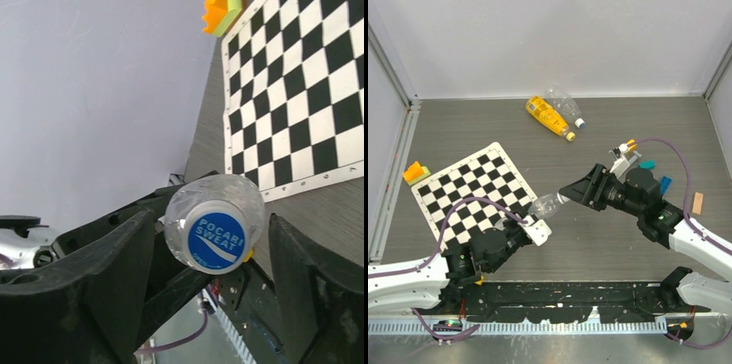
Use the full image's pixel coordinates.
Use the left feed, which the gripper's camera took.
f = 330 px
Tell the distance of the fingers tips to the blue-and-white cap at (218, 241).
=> 15 mm.
